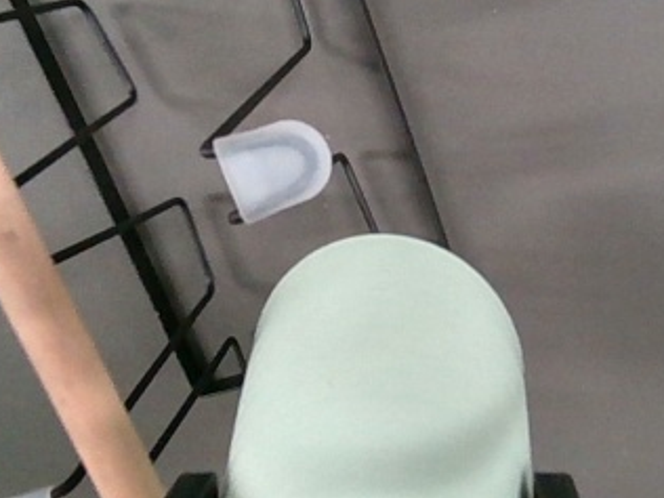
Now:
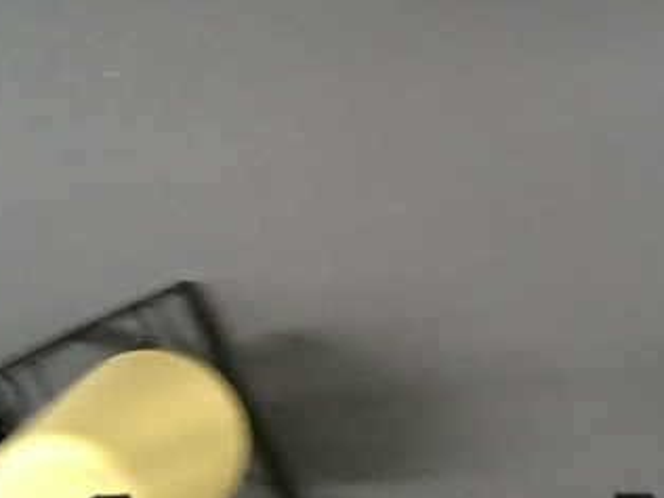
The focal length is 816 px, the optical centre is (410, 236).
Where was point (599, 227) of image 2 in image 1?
out of view
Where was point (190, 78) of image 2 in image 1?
out of view
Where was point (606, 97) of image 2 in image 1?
out of view
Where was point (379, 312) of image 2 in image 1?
out of view
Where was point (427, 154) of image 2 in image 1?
out of view
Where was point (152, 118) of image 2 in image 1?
out of view
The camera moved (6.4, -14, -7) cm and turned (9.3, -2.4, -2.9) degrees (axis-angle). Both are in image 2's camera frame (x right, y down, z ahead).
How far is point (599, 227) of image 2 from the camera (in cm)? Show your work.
Match in image 1: out of view, so can't triangulate
Depth ≈ 36.3 cm
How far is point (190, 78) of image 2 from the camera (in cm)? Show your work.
Match in image 1: out of view, so can't triangulate
Depth ≈ 37.1 cm
